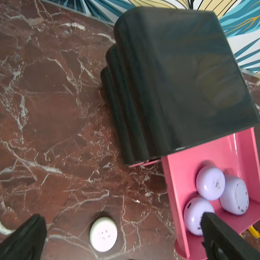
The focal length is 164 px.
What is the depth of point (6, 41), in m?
0.343
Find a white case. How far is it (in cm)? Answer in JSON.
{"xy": [103, 233], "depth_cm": 28.7}
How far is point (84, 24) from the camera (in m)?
0.417
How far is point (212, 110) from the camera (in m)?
0.221
